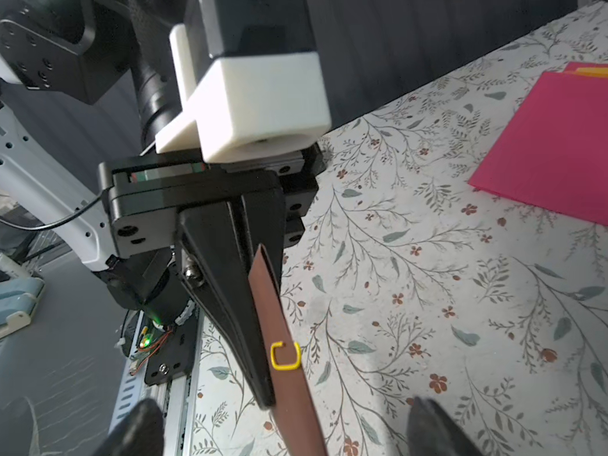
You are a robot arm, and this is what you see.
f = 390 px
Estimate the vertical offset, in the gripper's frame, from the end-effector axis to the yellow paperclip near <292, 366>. down by 2.2 cm
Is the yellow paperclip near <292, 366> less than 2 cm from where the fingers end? no
